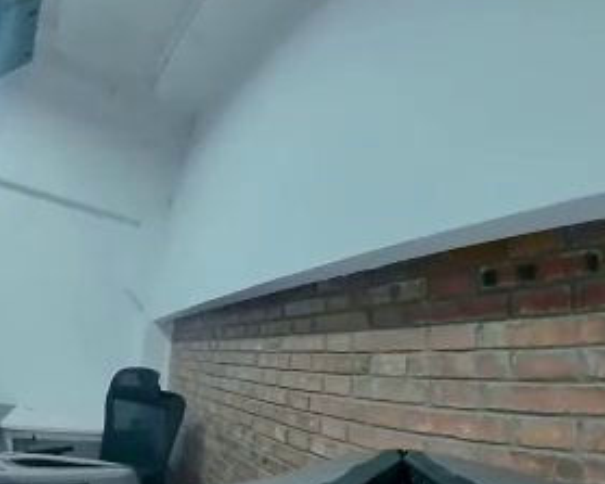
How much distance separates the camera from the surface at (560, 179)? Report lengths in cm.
Approx. 37.1cm
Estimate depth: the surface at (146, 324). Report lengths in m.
Approx. 2.349m
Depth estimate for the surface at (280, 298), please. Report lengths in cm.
Approx. 119.5cm
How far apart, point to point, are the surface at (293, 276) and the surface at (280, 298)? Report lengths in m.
Approx. 0.311m
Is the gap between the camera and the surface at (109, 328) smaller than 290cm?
Yes
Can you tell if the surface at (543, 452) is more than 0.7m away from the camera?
No
